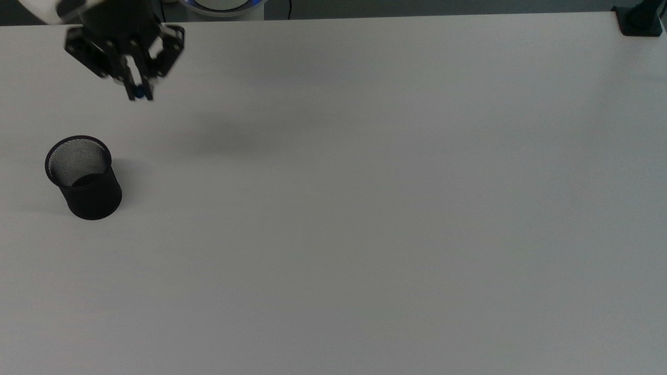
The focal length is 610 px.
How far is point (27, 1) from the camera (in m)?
0.53
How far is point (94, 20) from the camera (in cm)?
59.5
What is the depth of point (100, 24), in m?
0.60
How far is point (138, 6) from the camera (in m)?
0.59
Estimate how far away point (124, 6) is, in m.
0.58
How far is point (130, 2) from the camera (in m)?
0.58
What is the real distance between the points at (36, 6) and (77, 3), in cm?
3.5
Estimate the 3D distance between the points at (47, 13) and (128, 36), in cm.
10.0
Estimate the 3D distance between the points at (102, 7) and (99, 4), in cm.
0.4
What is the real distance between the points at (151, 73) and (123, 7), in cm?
12.5
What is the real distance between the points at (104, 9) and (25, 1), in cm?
7.3
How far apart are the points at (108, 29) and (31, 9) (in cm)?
8.4
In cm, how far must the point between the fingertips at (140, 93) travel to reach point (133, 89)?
1.0
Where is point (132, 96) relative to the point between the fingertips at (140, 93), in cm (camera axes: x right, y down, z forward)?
-0.8, 0.6, -1.2
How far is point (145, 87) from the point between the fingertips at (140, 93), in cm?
2.7
